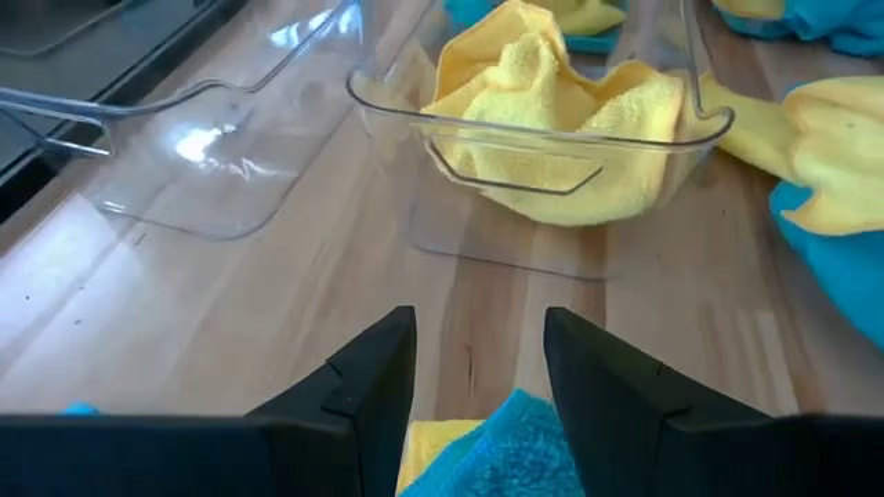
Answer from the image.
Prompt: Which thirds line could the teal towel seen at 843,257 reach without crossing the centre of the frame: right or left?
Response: right

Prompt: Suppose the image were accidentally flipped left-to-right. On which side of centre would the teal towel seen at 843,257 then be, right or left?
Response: left

